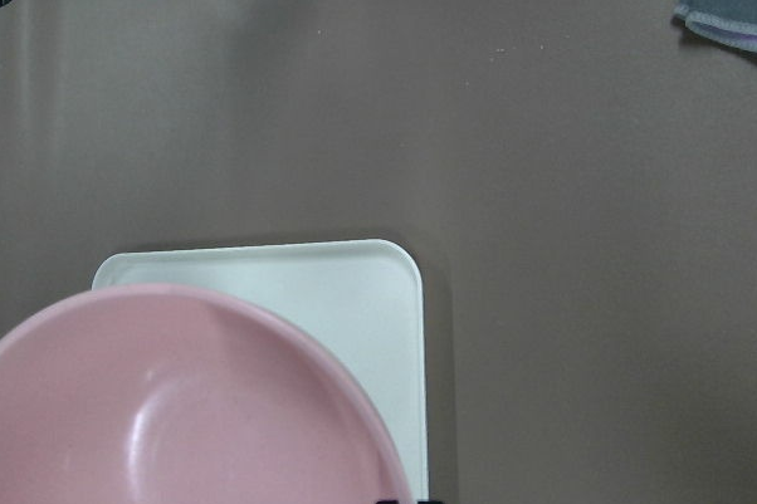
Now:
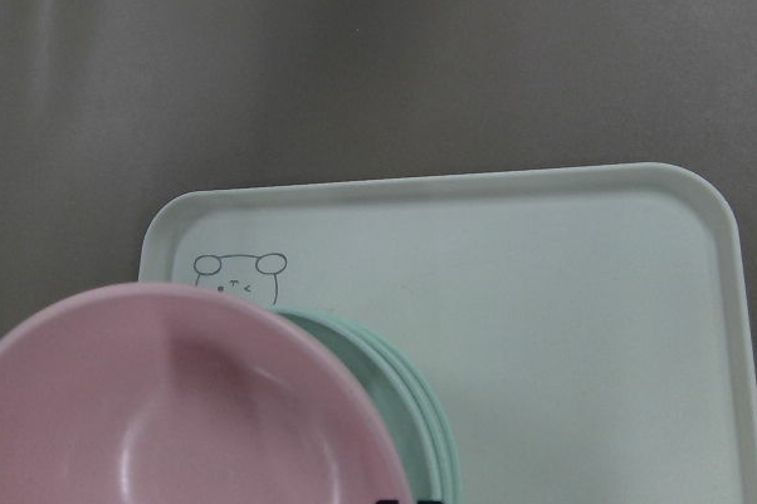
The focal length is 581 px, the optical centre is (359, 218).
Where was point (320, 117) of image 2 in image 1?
[195, 198]
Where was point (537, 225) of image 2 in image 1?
[319, 276]
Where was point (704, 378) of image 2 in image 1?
[406, 377]
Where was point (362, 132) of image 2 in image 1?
[221, 209]
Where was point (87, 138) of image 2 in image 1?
[56, 210]
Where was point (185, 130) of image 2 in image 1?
[115, 205]
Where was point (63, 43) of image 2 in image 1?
[36, 138]
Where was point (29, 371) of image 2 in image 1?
out of view
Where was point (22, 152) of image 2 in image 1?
[16, 219]
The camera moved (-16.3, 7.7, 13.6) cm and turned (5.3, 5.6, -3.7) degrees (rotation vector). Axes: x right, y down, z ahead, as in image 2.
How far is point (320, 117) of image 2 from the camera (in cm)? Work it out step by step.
In image 1: (195, 198)
Lens distortion: small
Without the rotation = (195, 198) rotated by (-5.3, -5.6, 3.7) degrees = (132, 239)
Parallax in x = 132 - 320 = -188 px
Pixels from centre = 132 - 359 = -227 px
Depth = (focal length * move right - pixels from centre * move ahead) / parallax = (581 * (-16.3) - (-227) * 13.6) / (-188) = (-9470.3 - (-3087.2)) / (-188) = -6383.1 / (-188) = 34.0 cm
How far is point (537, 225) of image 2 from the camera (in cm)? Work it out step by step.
In image 1: (319, 276)
Lens distortion: small
Without the rotation = (319, 276) rotated by (-5.3, -5.6, 3.7) degrees = (255, 327)
Parallax in x = 255 - 537 = -282 px
Pixels from centre = 255 - 359 = -104 px
Depth = (focal length * move right - pixels from centre * move ahead) / parallax = (581 * (-16.3) - (-104) * 13.6) / (-282) = (-9470.3 - (-1414.4)) / (-282) = -8055.9 / (-282) = 28.6 cm
